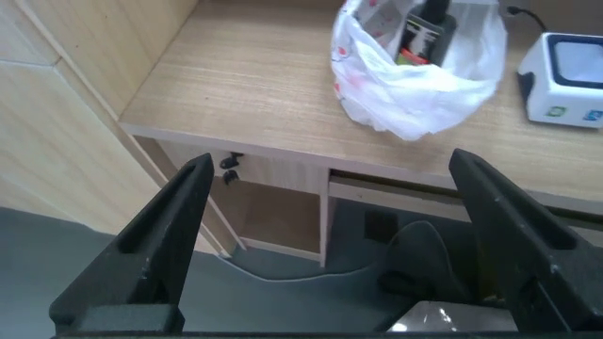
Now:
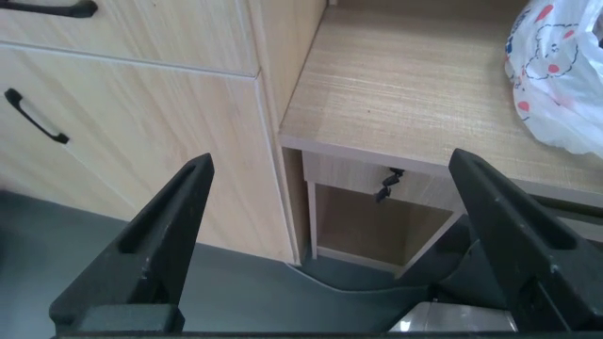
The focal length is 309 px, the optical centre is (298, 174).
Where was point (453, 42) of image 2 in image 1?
[308, 32]
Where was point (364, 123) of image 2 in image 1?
[198, 109]
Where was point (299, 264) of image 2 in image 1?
[228, 255]
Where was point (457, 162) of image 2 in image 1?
on the gripper
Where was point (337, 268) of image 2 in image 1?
[267, 258]
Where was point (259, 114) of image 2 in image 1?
[81, 102]
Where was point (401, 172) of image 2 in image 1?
[241, 155]
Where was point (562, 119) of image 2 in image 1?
[357, 98]
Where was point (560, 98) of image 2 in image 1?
[350, 78]
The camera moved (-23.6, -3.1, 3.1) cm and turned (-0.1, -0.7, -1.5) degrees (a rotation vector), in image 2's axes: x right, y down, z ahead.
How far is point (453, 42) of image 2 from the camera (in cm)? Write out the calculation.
Match in image 1: (308, 32)
Lens distortion: small
Without the rotation = (308, 32) rotated by (0.1, 0.7, 1.5) degrees = (316, 32)
Shift in x = 316 - 453 = -137 px
Pixels from centre = 316 - 298 = 18 px
Depth = (focal length * move right - pixels from centre * move ahead) / shift = (309 * (-23.6) - 18 * 3.1) / (-137) = (-7292.4 - 55.8) / (-137) = -7348.2 / (-137) = 53.6 cm
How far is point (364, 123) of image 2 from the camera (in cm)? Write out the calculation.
Match in image 1: (198, 109)
Lens distortion: small
Without the rotation = (198, 109) rotated by (0.1, 0.7, 1.5) degrees = (204, 106)
Shift in x = 204 - 364 = -160 px
Pixels from centre = 204 - 298 = -94 px
Depth = (focal length * move right - pixels from centre * move ahead) / shift = (309 * (-23.6) - (-94) * 3.1) / (-160) = (-7292.4 - (-291.4)) / (-160) = -7001 / (-160) = 43.8 cm
